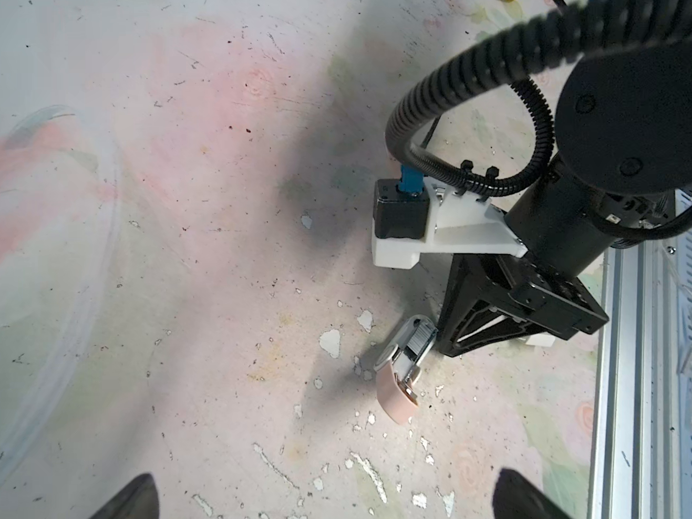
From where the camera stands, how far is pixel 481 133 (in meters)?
0.412

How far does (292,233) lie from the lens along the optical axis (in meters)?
0.297

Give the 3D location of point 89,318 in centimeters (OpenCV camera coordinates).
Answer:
(-17.6, 3.8, 22.9)

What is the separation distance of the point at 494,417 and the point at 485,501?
5.9 cm

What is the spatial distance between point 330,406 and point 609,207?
0.206 m

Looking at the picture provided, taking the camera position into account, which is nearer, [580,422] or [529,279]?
[529,279]

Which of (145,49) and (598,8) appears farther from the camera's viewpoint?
(145,49)

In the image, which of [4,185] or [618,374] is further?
[618,374]

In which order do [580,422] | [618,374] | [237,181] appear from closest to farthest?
[237,181], [580,422], [618,374]

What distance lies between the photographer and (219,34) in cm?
34.7

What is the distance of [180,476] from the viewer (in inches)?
8.45

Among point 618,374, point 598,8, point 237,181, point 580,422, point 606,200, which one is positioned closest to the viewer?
point 598,8

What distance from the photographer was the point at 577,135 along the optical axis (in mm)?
148

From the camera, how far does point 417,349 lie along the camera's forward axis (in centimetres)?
27.3

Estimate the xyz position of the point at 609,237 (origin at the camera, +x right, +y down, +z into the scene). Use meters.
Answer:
(0.146, -0.011, 0.209)

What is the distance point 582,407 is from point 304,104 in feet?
1.211

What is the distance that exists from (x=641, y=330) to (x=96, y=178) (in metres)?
0.526

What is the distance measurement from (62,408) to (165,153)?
0.621 feet

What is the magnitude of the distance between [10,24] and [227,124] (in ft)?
0.613

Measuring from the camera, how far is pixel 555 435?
1.017ft

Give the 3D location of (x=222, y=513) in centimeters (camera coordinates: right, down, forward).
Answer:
(-8.0, 15.3, 21.5)

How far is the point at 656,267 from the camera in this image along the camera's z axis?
1.386 feet

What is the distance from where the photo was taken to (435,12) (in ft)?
1.513
